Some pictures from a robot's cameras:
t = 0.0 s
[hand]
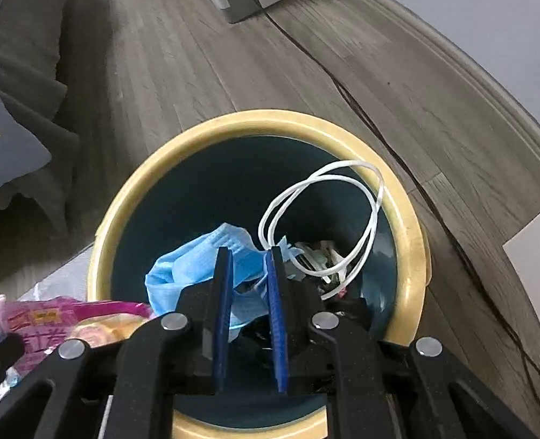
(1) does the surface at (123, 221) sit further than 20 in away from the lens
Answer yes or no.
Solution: No
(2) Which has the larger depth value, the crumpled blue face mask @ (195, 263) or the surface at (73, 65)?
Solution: The surface at (73, 65) is further away.
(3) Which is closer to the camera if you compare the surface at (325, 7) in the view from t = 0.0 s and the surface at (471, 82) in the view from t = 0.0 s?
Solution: The surface at (471, 82) in the view from t = 0.0 s is the nearer one.
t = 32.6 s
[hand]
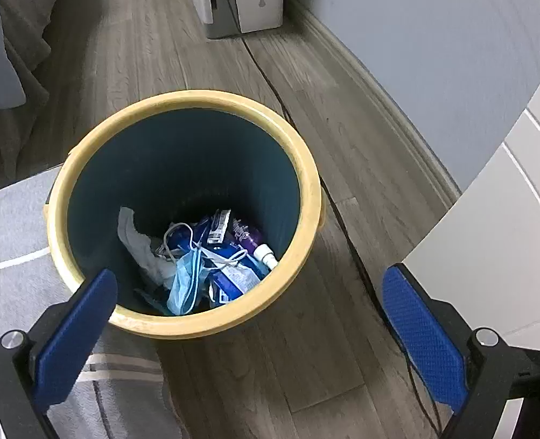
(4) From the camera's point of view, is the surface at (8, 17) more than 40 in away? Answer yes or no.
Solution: No
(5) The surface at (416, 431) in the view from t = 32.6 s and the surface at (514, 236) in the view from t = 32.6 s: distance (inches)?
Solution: It comes to 13.4 in.
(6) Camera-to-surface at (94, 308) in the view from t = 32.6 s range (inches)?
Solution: Depth: 3.4 in.
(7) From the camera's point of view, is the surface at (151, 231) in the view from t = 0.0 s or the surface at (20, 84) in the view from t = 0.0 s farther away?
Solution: Looks like the surface at (20, 84) in the view from t = 0.0 s.
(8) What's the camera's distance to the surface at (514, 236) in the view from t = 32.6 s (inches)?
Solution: Depth: 10.3 in.
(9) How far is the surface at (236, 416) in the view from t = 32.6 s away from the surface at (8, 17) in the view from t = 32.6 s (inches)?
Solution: About 37.6 in apart.
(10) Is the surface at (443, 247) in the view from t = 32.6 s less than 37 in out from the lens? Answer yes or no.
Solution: Yes
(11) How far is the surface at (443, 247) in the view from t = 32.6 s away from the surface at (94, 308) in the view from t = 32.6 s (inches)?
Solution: Looks like 16.1 in.
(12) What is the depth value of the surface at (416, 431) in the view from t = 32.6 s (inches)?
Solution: 15.8 in from the camera.
